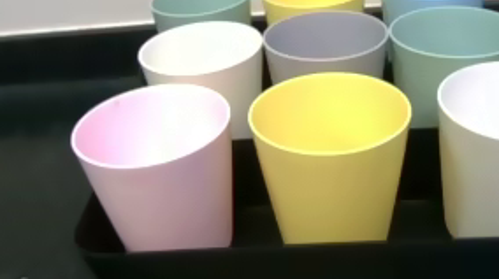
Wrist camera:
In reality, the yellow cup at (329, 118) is 6.6 cm wide.
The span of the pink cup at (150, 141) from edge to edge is 6.7 cm.
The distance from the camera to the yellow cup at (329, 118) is 30.4 cm.
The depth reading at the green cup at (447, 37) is 35.8 cm.
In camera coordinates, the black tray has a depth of 27.0 cm.
